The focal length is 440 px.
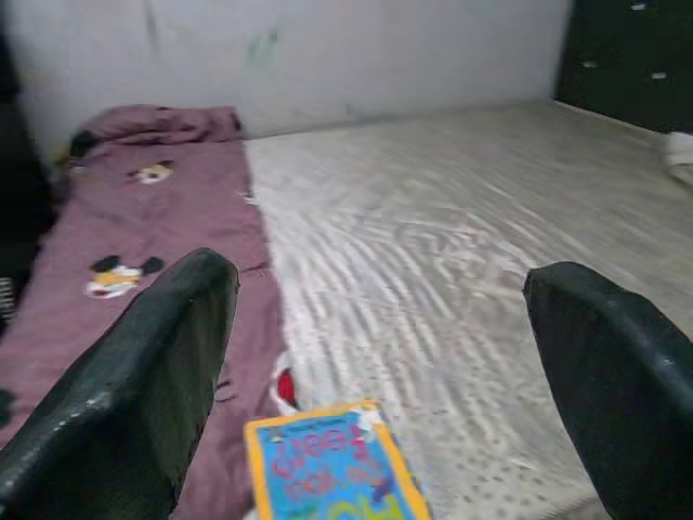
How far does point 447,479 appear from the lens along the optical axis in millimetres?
471

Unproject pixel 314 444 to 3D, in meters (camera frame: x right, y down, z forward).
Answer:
(-0.037, 0.210, 0.489)

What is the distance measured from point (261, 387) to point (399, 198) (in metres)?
0.622

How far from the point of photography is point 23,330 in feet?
2.242

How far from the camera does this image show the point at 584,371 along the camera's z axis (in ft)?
0.262

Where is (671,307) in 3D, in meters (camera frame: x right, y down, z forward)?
(0.510, 0.080, 0.690)

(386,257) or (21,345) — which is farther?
(386,257)

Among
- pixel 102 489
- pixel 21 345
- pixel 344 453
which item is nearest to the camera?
pixel 102 489

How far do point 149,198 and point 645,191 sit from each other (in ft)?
3.859

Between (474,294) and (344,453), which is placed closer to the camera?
(344,453)

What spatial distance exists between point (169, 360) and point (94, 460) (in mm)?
16

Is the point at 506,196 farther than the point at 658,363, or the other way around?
the point at 506,196

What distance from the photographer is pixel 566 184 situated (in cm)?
108.7

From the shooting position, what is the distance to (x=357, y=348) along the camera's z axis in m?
0.636

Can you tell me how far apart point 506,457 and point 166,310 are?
513 millimetres

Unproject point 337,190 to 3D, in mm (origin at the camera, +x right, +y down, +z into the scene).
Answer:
(-27, -165, 1099)

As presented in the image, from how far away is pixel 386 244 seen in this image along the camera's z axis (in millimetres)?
872

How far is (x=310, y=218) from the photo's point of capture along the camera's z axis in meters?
0.974

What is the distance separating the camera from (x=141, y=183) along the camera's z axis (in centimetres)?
109.8

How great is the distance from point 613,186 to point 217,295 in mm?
1210

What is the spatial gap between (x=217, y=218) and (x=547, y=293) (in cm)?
90.8

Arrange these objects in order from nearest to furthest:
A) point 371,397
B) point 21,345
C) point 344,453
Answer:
point 344,453, point 371,397, point 21,345

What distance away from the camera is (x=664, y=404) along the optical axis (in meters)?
0.061
